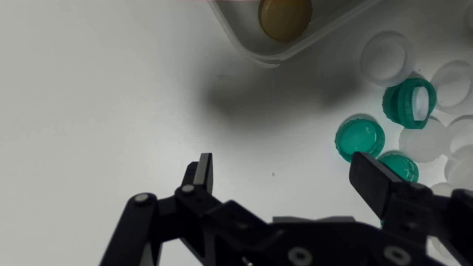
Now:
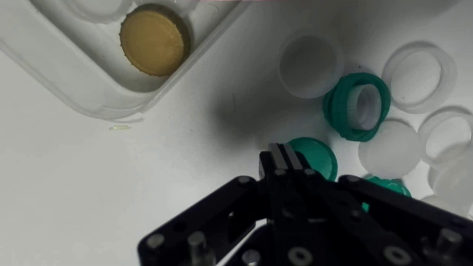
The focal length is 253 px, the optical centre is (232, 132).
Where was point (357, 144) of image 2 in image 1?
[401, 130]
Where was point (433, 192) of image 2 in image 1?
[446, 180]
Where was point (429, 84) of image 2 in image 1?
[461, 95]
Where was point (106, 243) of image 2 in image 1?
[177, 177]
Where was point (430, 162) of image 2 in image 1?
[450, 156]
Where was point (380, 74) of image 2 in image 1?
[430, 79]
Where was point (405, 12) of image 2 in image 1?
[458, 38]
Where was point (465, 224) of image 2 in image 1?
on the gripper
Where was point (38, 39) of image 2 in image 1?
out of view
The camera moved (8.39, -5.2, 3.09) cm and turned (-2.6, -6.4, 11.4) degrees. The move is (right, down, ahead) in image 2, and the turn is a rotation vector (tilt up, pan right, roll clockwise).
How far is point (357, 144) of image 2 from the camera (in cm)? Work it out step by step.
Match in image 1: (401, 130)
Lens distortion: small
With the camera's turn undone = (401, 130) rotated by (2.6, 6.4, -11.4) degrees = (441, 78)
Shift in x = 441 - 357 = 84 px
Pixels from centre = 441 - 232 = 209 px
Depth = (focal length * move right - pixels from centre * move ahead) / shift = (253 * 8.39 - 209 * 3.09) / 84 = (2122.67 - 645.81) / 84 = 1476.86 / 84 = 17.6 cm
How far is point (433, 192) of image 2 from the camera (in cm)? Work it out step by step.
Match in image 1: (446, 180)
Lens distortion: small
With the camera's turn undone = (446, 180) rotated by (2.6, 6.4, -11.4) degrees = (504, 122)
Shift in x = 504 - 433 = 71 px
Pixels from centre = 504 - 232 = 272 px
Depth = (focal length * move right - pixels from centre * move ahead) / shift = (253 * 8.39 - 272 * 3.09) / 71 = (2122.67 - 840.48) / 71 = 1282.19 / 71 = 18.1 cm
